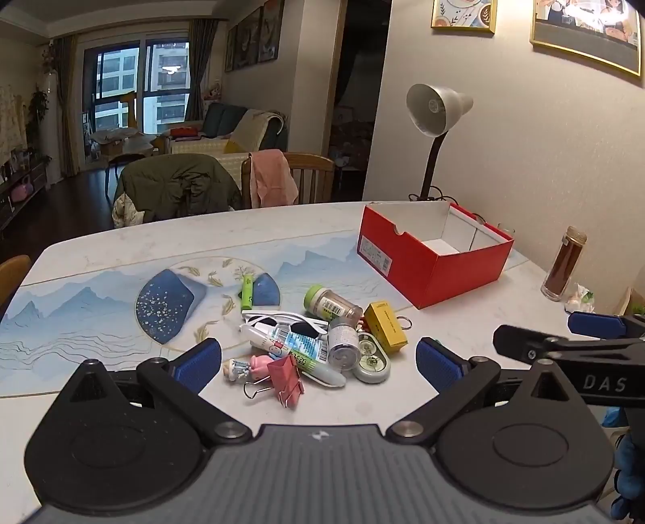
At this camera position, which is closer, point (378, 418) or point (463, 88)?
point (378, 418)

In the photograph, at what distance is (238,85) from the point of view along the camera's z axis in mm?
3221

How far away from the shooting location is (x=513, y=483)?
36 millimetres

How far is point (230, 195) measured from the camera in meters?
1.356

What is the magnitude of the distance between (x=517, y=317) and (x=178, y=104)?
5.212m

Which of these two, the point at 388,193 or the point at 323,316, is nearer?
the point at 323,316

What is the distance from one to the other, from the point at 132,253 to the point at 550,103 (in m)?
1.218

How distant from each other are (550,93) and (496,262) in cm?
62.2

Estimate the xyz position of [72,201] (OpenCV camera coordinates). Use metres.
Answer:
(-2.935, -0.797, 2.626)

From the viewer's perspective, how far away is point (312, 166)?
1.421 m

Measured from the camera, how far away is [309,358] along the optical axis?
1.210 feet

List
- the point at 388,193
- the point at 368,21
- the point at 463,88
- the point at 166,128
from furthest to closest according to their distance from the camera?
the point at 166,128 > the point at 368,21 > the point at 388,193 > the point at 463,88

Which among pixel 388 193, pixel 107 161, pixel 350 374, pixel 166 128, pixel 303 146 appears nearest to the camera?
pixel 350 374

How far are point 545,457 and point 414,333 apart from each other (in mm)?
440

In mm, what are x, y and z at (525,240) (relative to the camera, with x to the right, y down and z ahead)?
(687, -96, 832)

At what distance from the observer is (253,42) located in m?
2.554

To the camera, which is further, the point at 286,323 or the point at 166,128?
the point at 166,128

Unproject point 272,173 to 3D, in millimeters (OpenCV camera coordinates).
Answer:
(-215, -439, 1327)

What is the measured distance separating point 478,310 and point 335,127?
4344 millimetres

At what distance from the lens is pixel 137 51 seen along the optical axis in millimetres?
3168

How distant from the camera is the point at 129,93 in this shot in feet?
11.255

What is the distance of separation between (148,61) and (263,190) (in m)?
4.311

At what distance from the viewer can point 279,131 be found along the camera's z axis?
2.186m
